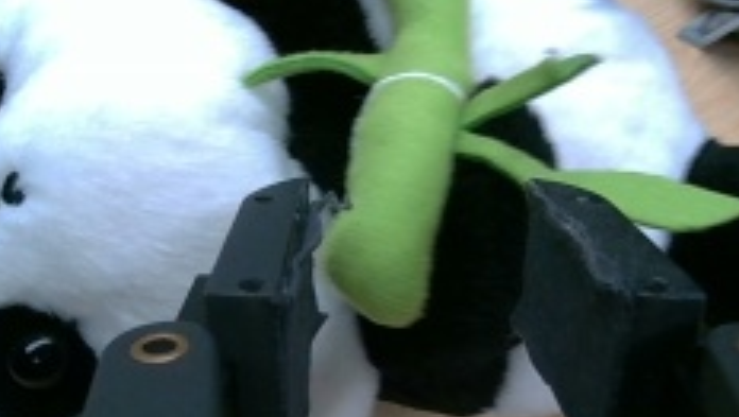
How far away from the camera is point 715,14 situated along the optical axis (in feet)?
1.05

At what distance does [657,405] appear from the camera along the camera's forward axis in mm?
78

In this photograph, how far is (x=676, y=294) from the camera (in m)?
0.07

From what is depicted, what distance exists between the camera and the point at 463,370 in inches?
5.89

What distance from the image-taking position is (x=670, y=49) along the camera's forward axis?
31.5cm
